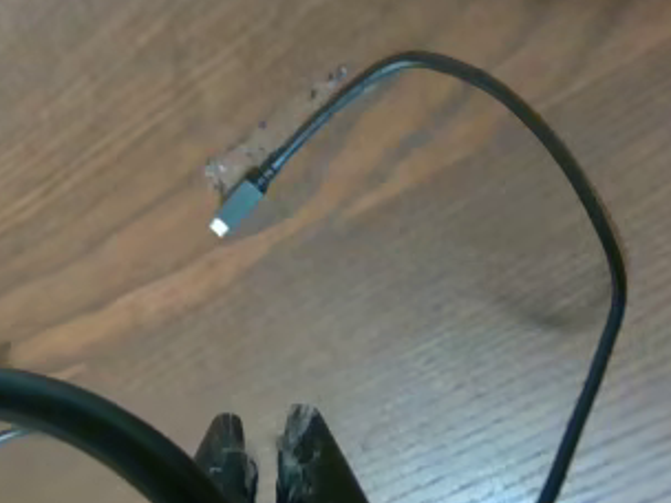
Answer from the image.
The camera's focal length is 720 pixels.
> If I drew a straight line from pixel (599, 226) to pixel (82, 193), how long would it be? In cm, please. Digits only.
21.8
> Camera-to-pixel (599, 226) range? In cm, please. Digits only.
25.7
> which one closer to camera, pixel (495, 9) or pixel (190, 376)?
pixel (495, 9)
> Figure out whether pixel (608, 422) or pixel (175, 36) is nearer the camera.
pixel (608, 422)
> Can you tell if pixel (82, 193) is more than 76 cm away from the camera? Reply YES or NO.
NO
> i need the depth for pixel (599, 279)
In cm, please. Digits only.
25.8
